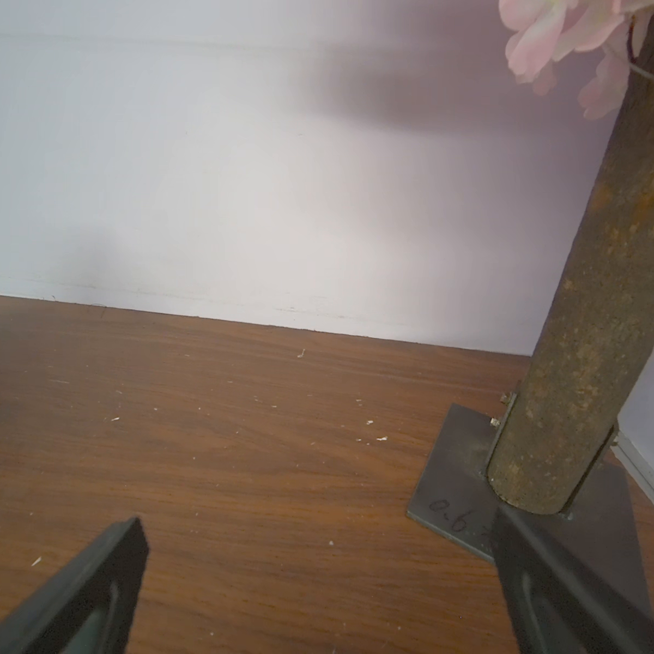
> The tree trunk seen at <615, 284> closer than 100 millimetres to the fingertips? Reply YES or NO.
NO
